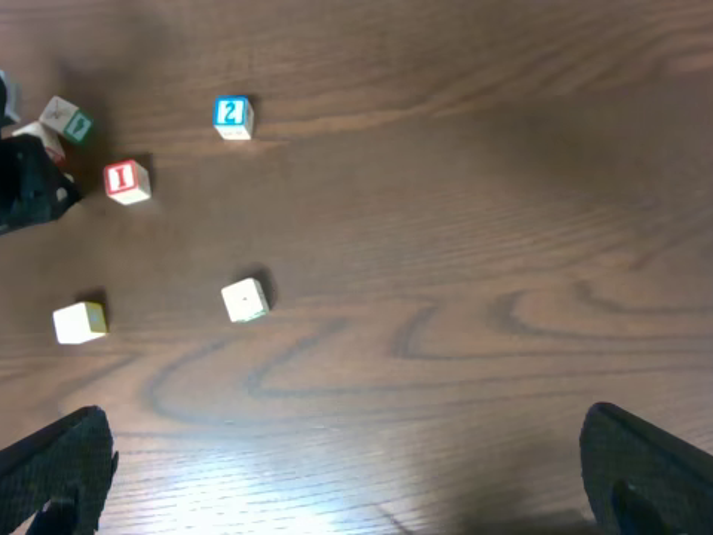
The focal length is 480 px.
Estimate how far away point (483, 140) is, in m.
0.460
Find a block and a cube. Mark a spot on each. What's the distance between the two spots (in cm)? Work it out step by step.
Block: at (232, 106), depth ≈ 45.5 cm
Cube: at (245, 302), depth ≈ 42.3 cm
Gap in the image plane ≈ 18.4 cm
Depth gap = 45.5 - 42.3 = 3.2 cm
Distance = √(gap in the image plane² + depth gap²) = √(18.4² + 3.2²) = 18.7 cm
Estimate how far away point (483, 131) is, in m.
0.461
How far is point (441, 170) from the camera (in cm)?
45.9
